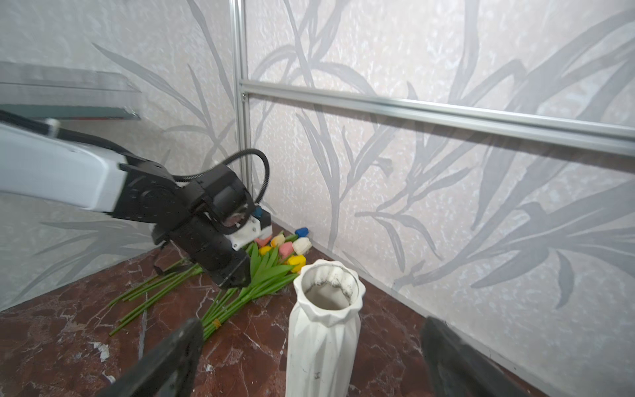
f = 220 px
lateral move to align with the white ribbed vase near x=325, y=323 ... Right 1.7 cm.
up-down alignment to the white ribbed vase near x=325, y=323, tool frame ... Down 10.2 cm.
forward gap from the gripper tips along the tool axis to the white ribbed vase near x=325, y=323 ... 7.6 cm.
